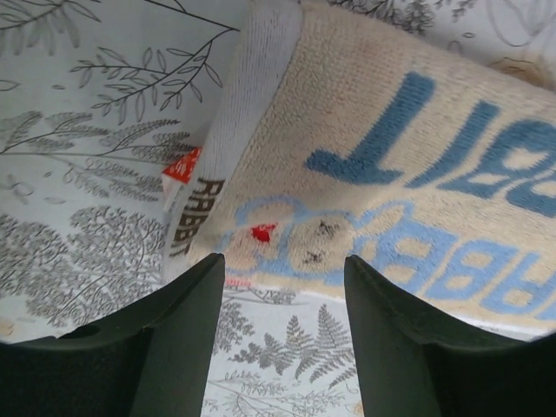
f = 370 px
### Can you tell me whether the point at (78, 59) or the point at (300, 394) is closer to the camera?
[1] the point at (78, 59)
[2] the point at (300, 394)
1

### How much distance separates the camera from the point at (182, 202)?
[1] 27.7 centimeters
[2] 5.9 centimeters
[3] 12.8 centimeters
[4] 2.7 centimeters
3

### Say the depth of the point at (289, 191).
[1] 13.3 centimeters
[2] 6.4 centimeters
1

### Find which of the point at (31, 381) and the point at (146, 400) lies farther from the camera.
[1] the point at (31, 381)
[2] the point at (146, 400)
2

### What's the camera depth reading for the point at (486, 340)?
[1] 4.2 centimeters
[2] 6.6 centimeters
2

### what's the real distance the point at (78, 59) to the point at (300, 394)
[1] 46.6 centimeters
[2] 12.6 centimeters
[3] 24.2 centimeters
[4] 89.8 centimeters
3

### I want to know how far the point at (289, 191) is from the point at (146, 400).
[1] 26.1 centimeters
[2] 8.1 centimeters
[3] 4.5 centimeters
[4] 14.5 centimeters
2

